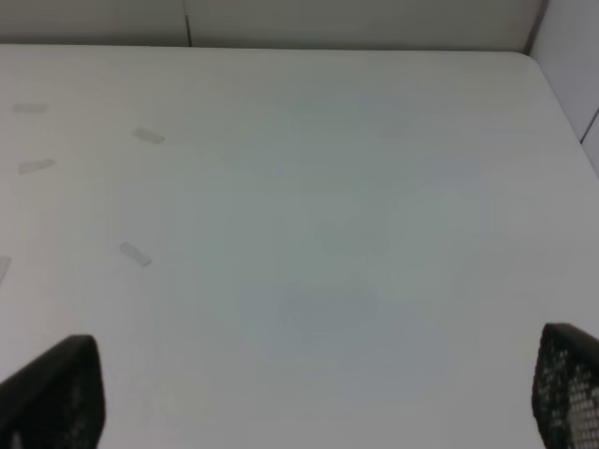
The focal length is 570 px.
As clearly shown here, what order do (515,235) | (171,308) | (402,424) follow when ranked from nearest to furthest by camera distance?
(402,424), (171,308), (515,235)

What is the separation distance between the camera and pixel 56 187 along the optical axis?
0.507m

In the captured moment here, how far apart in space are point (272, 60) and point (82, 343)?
59.6 centimetres

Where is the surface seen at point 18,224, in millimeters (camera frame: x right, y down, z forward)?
(-235, -1, 477)

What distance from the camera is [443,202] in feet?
1.720

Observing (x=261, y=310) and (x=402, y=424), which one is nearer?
(x=402, y=424)

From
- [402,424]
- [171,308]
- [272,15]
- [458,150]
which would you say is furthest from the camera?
[272,15]

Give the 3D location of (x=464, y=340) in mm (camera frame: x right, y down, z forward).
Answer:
(122, 87, 430)

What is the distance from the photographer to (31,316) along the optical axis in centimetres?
42.1

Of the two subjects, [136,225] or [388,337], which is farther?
[136,225]

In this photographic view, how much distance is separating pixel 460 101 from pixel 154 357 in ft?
1.388

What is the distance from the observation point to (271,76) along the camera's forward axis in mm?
638

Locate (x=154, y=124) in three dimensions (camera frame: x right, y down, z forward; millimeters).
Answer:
(-146, -100, 571)

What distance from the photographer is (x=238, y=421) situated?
379mm

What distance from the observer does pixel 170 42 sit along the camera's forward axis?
0.677 metres

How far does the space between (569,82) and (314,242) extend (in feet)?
1.152

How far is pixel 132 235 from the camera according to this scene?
1.564ft

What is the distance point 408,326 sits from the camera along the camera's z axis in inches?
17.11

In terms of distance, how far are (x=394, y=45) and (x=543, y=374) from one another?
2.084 feet

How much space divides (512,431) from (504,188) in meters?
0.238

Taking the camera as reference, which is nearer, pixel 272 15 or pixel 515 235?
pixel 515 235

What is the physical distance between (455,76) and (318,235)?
0.969 ft

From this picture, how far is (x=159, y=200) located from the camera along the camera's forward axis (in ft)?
1.653
